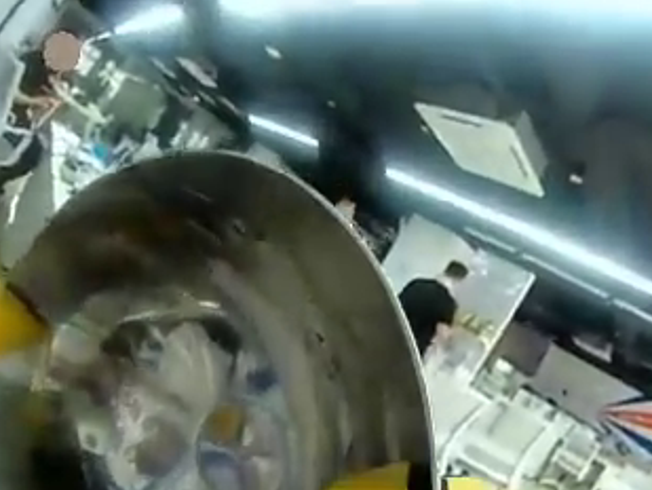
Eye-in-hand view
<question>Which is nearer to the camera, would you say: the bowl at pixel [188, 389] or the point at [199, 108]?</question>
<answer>the bowl at pixel [188, 389]</answer>
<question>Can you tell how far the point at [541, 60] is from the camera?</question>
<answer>~2.33 meters</answer>
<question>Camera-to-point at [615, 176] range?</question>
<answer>~2.71 meters</answer>
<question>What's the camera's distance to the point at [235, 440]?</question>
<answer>~0.15 meters</answer>
